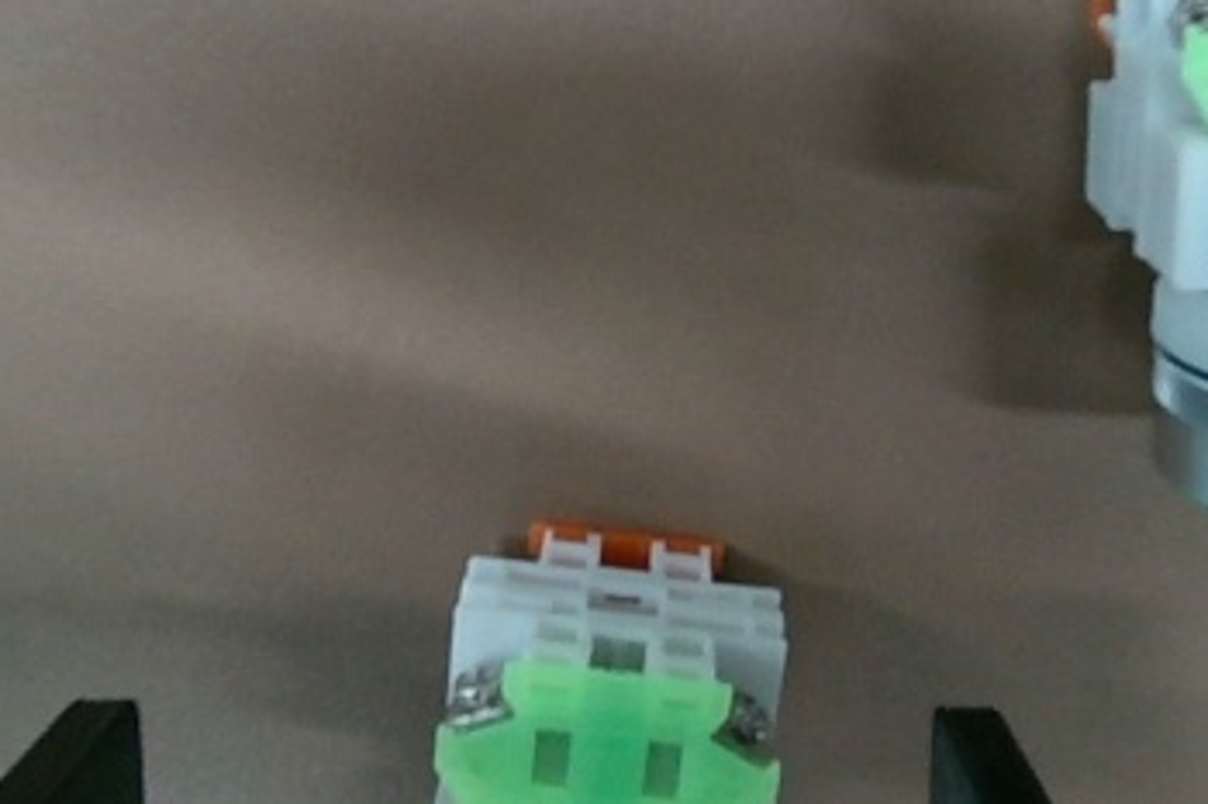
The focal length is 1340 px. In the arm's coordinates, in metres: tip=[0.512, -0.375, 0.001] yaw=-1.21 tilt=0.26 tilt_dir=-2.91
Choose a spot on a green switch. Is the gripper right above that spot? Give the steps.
Green switch: at (602, 760)
Where the gripper would land: (541, 734)
Error right in the image ≈ 0.008 m
Error up in the image ≈ 0.012 m
Image right, in the arm's axes = (cos(yaw), sin(yaw)) = (cos(-1.21), sin(-1.21)) = (0.353, -0.936)
Image up, in the arm's axes = (-sin(yaw), cos(yaw)) = (0.936, 0.353)
Move = error right × image right + error up × image up = 0.008 × (0.353, -0.936) + 0.012 × (0.936, 0.353) = (0.014, -0.003) m
New position = tip + move = (0.512, -0.375) + (0.014, -0.003) = (0.526, -0.378) m
Distance to move = √(0.014² + (-0.003)²) = 0.014 m
Lined up (within 0.02 m)? 0.014 < 0.02, so yes
